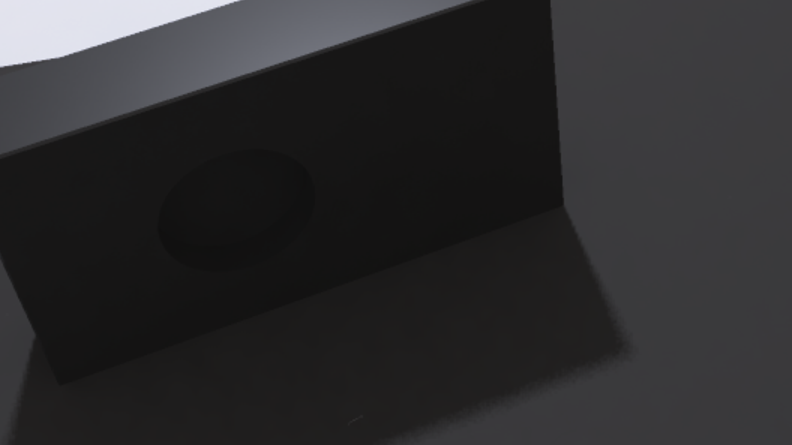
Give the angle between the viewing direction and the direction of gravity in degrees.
43
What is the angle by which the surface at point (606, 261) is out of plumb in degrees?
90
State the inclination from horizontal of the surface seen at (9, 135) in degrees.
0
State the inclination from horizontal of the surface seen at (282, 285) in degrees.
90
